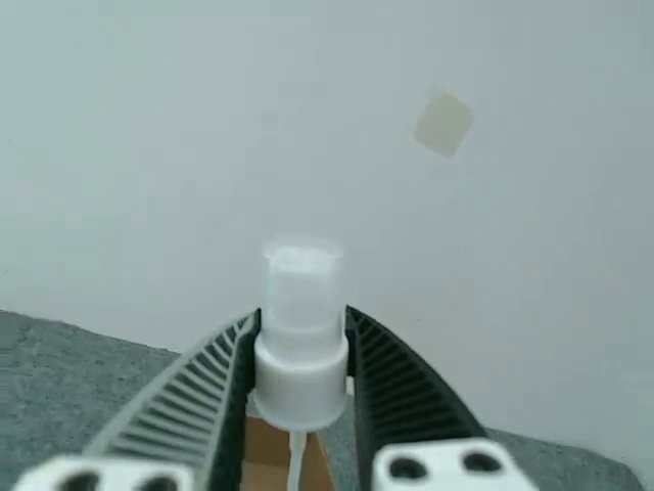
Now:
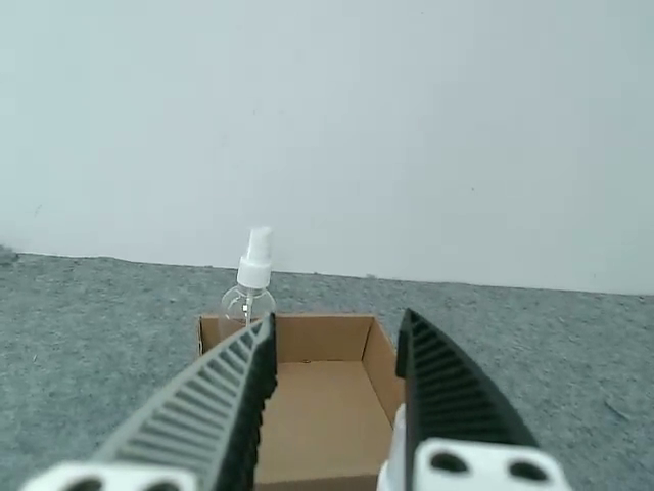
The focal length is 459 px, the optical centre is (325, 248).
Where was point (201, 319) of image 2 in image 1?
hidden
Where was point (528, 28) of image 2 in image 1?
[482, 196]
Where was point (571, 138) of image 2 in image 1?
[509, 291]
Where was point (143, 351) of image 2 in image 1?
[82, 425]
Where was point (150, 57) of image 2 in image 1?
[161, 156]
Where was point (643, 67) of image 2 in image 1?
[573, 243]
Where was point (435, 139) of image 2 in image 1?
[394, 270]
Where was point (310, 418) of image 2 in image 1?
out of view
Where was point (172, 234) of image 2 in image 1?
[135, 312]
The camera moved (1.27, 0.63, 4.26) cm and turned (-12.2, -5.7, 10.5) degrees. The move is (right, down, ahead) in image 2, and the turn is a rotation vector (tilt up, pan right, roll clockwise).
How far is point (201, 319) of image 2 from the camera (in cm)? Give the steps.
Same point in image 1: hidden, so can't triangulate
Depth ≈ 36.7 cm
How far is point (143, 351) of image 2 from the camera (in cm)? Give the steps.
Same point in image 1: (82, 425)
Lens distortion: small
Corrected for the turn = (82, 425) rotated by (12.2, 5.7, -10.5) degrees = (174, 348)
Shift in x = 174 − 143 = 31 px
Pixels from centre = 174 − 325 = -151 px
Depth = (focal length × move right − pixels from centre × move ahead) / shift = (459 × 1.27 − (-151) × 4.26) / 31 = (582.93 − (-643.26)) / 31 = 1226.19 / 31 = 39.6 cm
